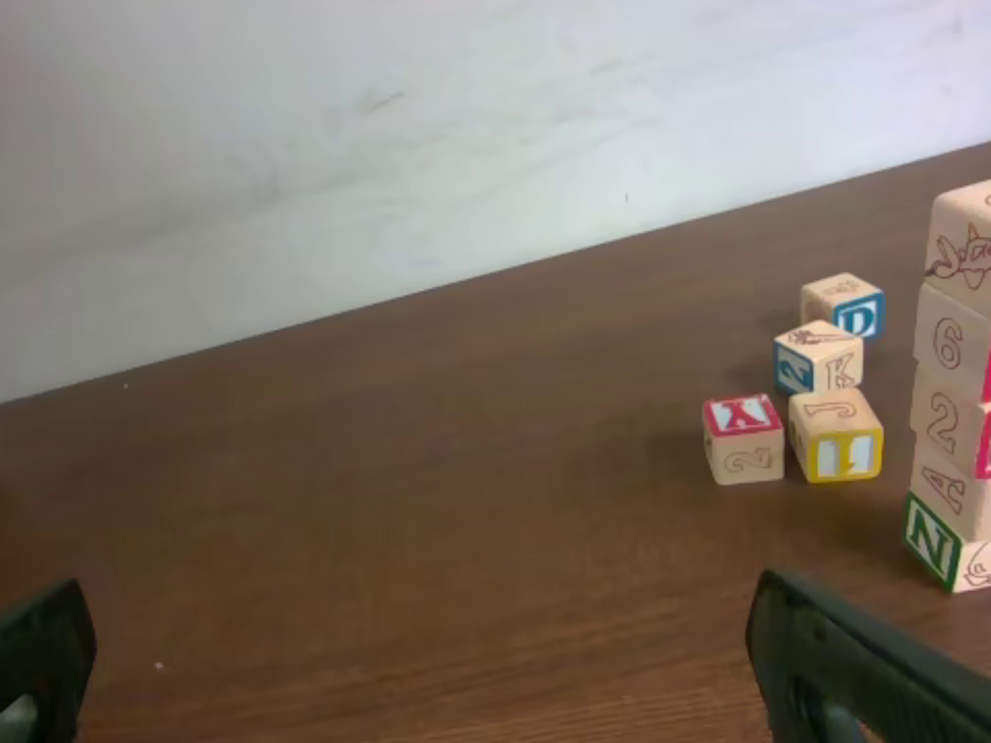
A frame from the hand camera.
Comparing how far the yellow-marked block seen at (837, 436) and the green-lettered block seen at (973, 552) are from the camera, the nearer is the green-lettered block.
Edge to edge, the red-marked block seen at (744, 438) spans 3.4 cm.
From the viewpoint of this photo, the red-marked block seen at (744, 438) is 31.1 cm away.
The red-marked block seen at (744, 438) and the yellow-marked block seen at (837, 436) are 3.8 cm apart.
